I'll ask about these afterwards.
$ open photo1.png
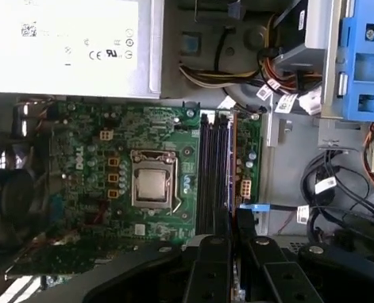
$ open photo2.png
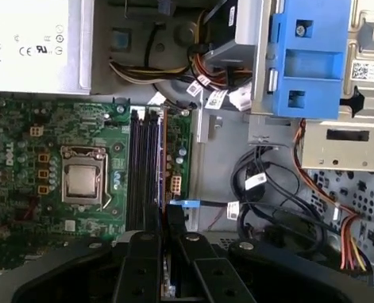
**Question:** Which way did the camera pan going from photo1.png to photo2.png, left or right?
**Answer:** right

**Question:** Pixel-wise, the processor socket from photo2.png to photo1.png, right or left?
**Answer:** right

